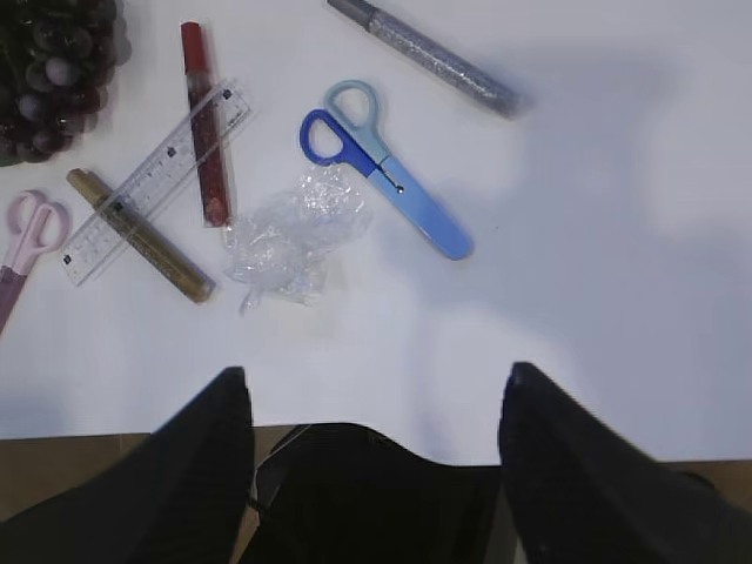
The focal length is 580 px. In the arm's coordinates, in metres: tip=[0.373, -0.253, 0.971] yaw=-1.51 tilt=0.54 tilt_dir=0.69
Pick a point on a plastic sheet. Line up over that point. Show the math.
Plastic sheet: pixel (288, 241)
Going straight down, the gripper lands at: (486, 308)
Offset right in the picture ≈ -0.109 m
Offset up in the picture ≈ 0.036 m
Picture right, in the arm's axes = (cos(yaw), sin(yaw)) = (cos(-1.51), sin(-1.51)) = (0.061, -0.998)
Picture up, in the arm's axes = (-sin(yaw), cos(yaw)) = (0.998, 0.061)
Move = offset right · picture right + offset up · picture up = -0.109 · (0.061, -0.998) + 0.036 · (0.998, 0.061) = (0.029, 0.111) m
Goal = tip + move = (0.373, -0.253) + (0.029, 0.111) = (0.402, -0.142) m
Length of the move = √(0.029² + 0.111²) = 0.115 m
Lined up already (within 0.02 m)? 0.115 ≥ 0.02, so no
